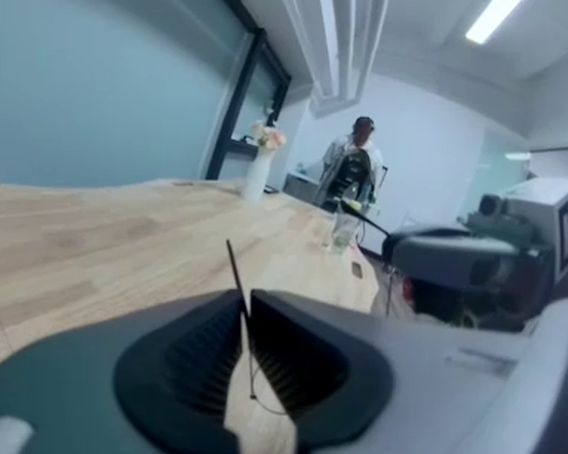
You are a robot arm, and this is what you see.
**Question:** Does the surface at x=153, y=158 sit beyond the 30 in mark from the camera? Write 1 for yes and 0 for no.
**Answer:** 1

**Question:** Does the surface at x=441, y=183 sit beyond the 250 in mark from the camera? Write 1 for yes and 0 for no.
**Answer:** 0

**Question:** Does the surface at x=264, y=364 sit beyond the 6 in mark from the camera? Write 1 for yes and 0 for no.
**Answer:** 0

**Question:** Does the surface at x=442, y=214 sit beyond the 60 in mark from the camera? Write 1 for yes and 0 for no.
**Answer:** 1

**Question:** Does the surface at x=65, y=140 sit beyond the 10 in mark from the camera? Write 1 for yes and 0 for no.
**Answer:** 1

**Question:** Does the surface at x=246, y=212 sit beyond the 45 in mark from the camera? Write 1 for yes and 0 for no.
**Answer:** 0

